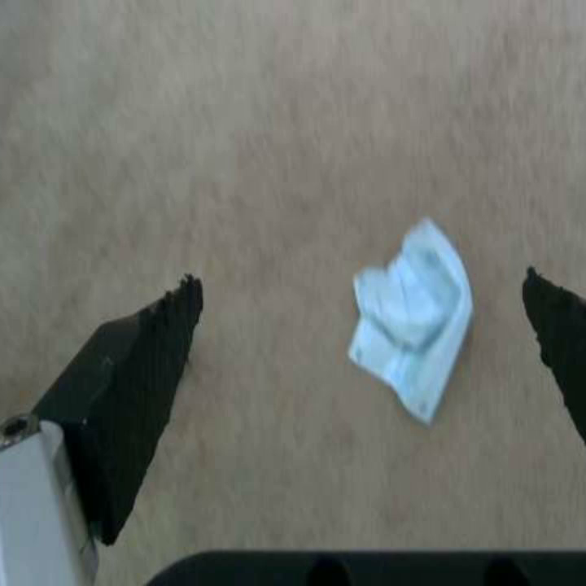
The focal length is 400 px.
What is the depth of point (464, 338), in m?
0.344
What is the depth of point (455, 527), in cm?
31.1
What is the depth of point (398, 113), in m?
0.408
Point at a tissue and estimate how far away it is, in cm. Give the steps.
Pixel: (413, 312)
Opposite edges: (354, 293), (465, 336)
Size in the image = sqrt((465 - 354)^2 + (336 - 293)^2) = 119 px
Actual size ≈ 10.3 cm
Distance = focal length * actual size / size in the image = 400 * 10.3 / 119 = 34.6 cm
